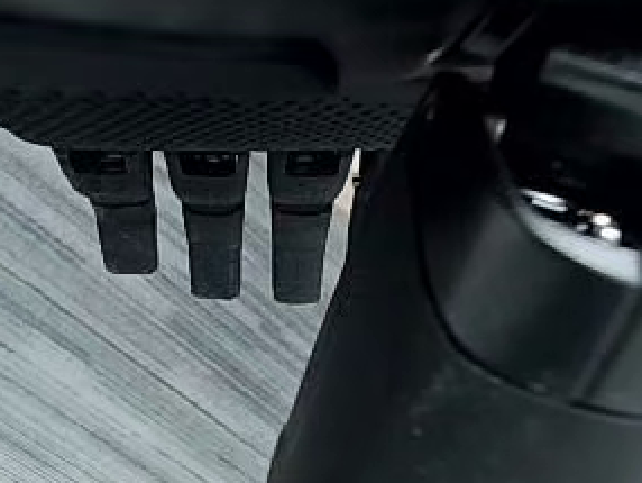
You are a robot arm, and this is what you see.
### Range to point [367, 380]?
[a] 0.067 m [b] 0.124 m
[a]

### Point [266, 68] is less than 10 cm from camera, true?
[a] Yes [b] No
[a]

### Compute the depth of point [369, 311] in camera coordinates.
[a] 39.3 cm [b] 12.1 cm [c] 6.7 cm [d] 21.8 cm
[c]

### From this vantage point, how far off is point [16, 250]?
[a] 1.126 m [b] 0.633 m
[b]

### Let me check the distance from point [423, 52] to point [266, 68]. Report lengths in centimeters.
1.4 cm

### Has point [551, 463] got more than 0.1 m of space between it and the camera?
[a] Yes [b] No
[b]

